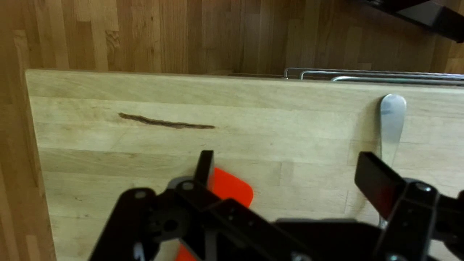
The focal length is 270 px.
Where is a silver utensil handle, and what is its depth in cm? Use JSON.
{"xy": [392, 112], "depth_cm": 21.0}
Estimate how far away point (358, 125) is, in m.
0.219
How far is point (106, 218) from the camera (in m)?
0.256
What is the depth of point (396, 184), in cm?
12.4
